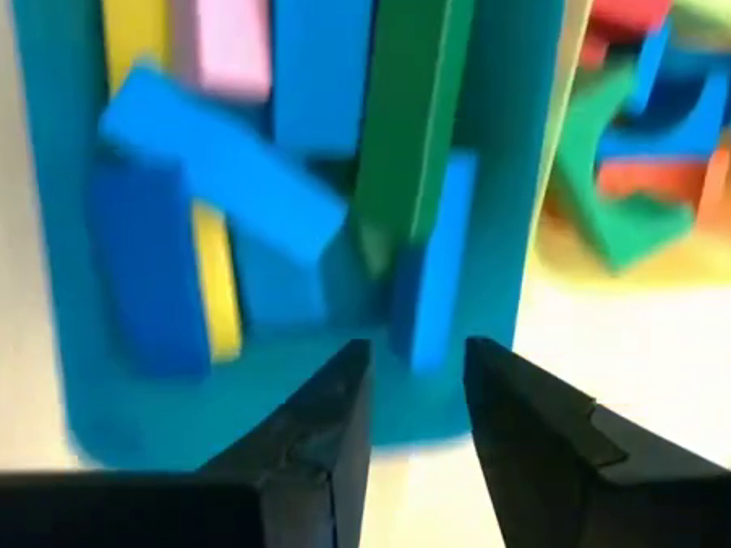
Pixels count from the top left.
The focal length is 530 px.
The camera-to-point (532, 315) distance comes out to 24 cm.
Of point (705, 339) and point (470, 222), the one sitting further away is point (705, 339).
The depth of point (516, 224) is 16 cm.
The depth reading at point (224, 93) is 15 cm.
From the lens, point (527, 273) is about 16 cm away.
